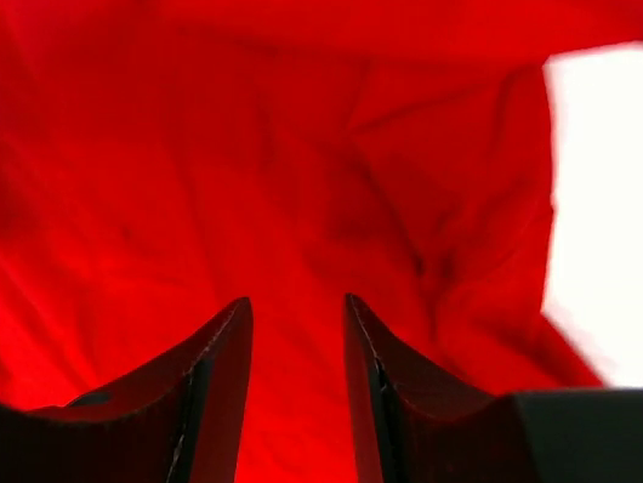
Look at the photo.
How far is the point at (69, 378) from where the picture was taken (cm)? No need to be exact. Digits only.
29

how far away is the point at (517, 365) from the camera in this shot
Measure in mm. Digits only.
158

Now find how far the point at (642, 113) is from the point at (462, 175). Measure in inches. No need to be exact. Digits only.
2

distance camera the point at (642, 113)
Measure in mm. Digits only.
127

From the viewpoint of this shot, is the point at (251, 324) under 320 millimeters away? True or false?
true

